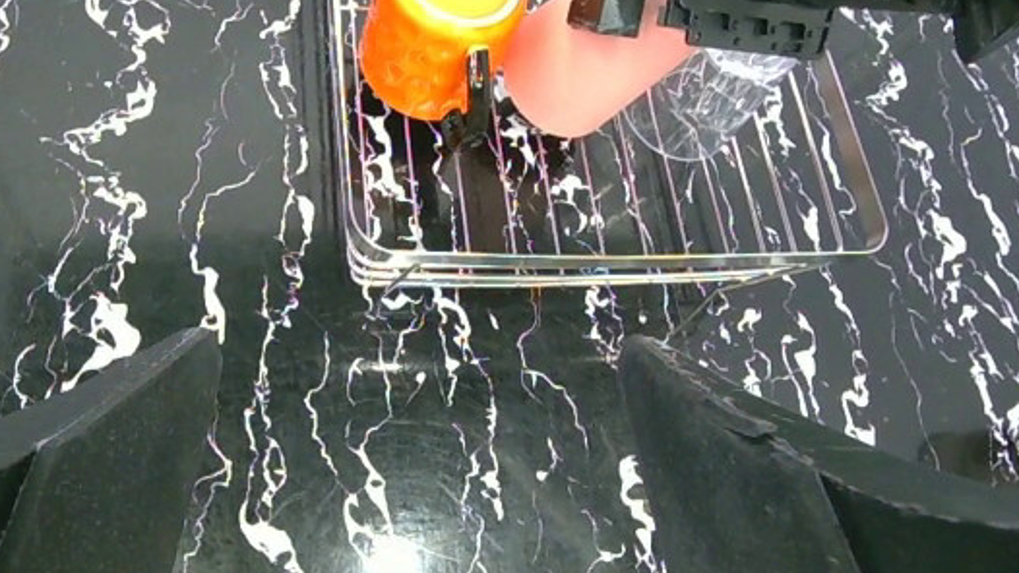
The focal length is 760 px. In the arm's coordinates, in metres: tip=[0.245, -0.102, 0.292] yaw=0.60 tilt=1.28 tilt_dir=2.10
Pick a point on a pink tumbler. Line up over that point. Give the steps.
Pink tumbler: pixel (570, 78)
Spot straight below the gripper: (302, 498)
Error right in the image: about 0.127 m
Error up in the image: about 0.225 m
Image right, in the arm's axes = (cos(yaw), sin(yaw)) = (cos(0.60), sin(0.60)) = (0.825, 0.565)
Image up, in the arm's axes = (-sin(yaw), cos(yaw)) = (-0.565, 0.825)
Move = error right * image right + error up * image up = 0.127 * (0.825, 0.565) + 0.225 * (-0.565, 0.825) = (-0.022, 0.257) m
New position = tip + move = (0.245, -0.102) + (-0.022, 0.257) = (0.223, 0.155) m
Distance to move = sqrt((-0.022)^2 + 0.257^2) = 0.258 m
Lined up already (within 0.02 m)? 0.258 >= 0.02, so no
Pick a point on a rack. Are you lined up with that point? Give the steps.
Rack: pixel (527, 208)
Spot straight below the gripper: (302, 498)
Error right in the image: about 0.134 m
Error up in the image: about 0.189 m
Image right, in the arm's axes = (cos(yaw), sin(yaw)) = (cos(0.60), sin(0.60)) = (0.825, 0.565)
Image up, in the arm's axes = (-sin(yaw), cos(yaw)) = (-0.565, 0.825)
Move = error right * image right + error up * image up = 0.134 * (0.825, 0.565) + 0.189 * (-0.565, 0.825) = (0.004, 0.232) m
New position = tip + move = (0.245, -0.102) + (0.004, 0.232) = (0.249, 0.130) m
Distance to move = sqrt(0.004^2 + 0.232^2) = 0.232 m
Lined up (within 0.02 m)? 0.232 >= 0.02, so no
